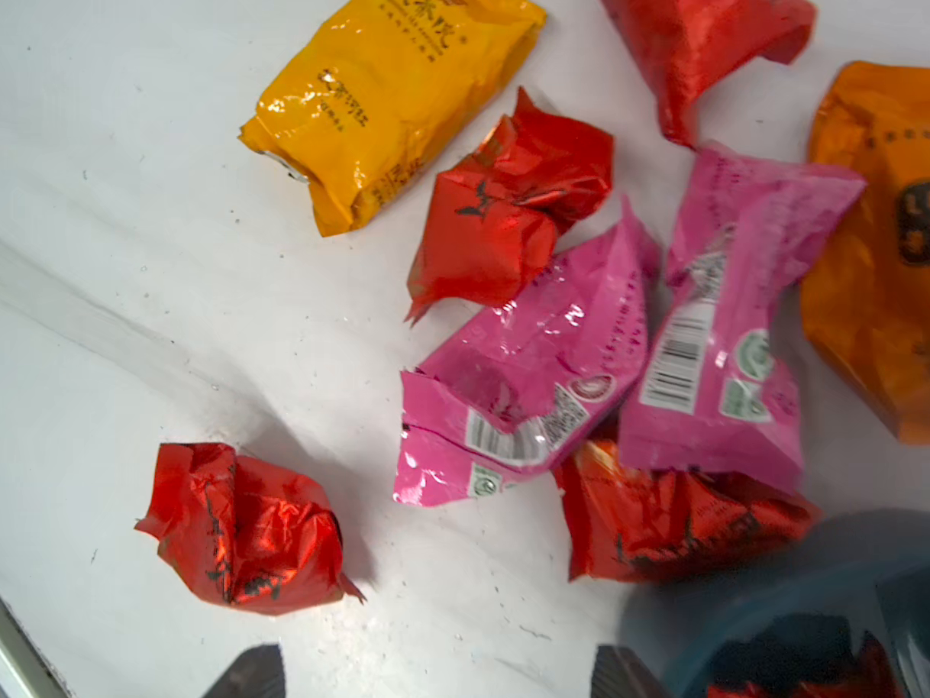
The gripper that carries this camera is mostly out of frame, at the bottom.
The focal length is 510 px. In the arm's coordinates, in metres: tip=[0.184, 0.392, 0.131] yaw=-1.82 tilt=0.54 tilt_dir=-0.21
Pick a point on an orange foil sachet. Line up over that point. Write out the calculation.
Orange foil sachet: pixel (898, 242)
Going straight down, the gripper lands at: (452, 541)
Offset right in the picture ≈ 0.151 m
Offset up in the picture ≈ 0.101 m
Picture right, in the arm's axes = (cos(yaw), sin(yaw)) = (cos(-1.82), sin(-1.82)) = (-0.247, -0.969)
Picture up, in the arm's axes = (-sin(yaw), cos(yaw)) = (0.969, -0.247)
Move = offset right · picture right + offset up · picture up = 0.151 · (-0.247, -0.969) + 0.101 · (0.969, -0.247) = (0.061, -0.171) m
Target = tip + move = (0.184, 0.392) + (0.061, -0.171) = (0.245, 0.221) m
Distance to move = √(0.061² + (-0.171)²) = 0.182 m
Lined up before the move (within 0.02 m)? 0.182 ≥ 0.02, so no
